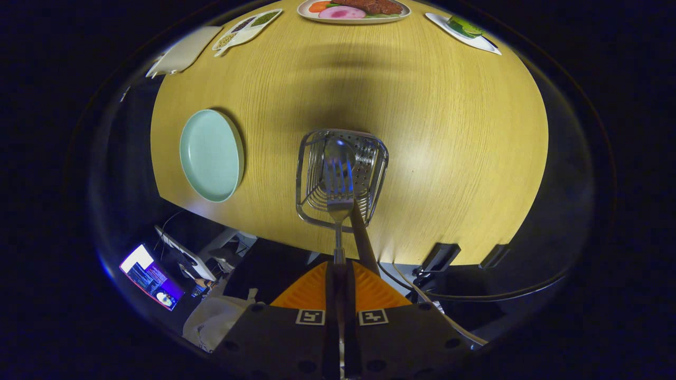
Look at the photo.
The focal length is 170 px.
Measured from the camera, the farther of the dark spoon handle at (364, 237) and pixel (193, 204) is pixel (193, 204).
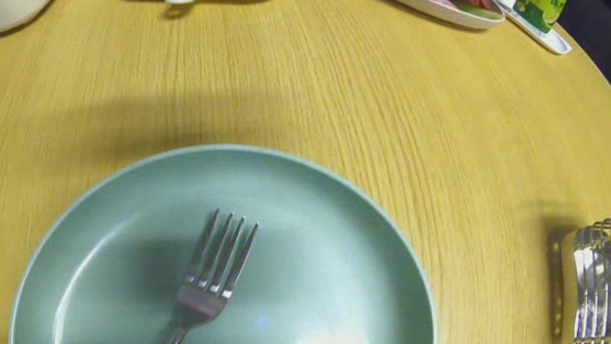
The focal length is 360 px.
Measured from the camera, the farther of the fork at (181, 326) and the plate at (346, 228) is the plate.
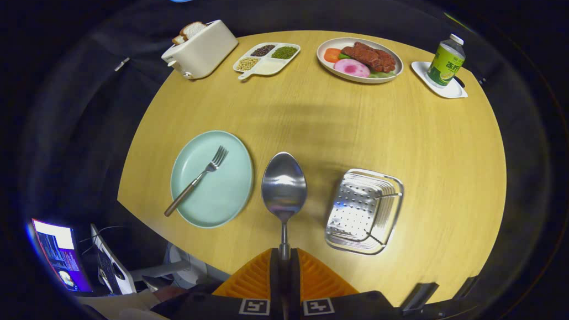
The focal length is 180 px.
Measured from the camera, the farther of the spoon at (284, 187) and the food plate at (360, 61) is the food plate.
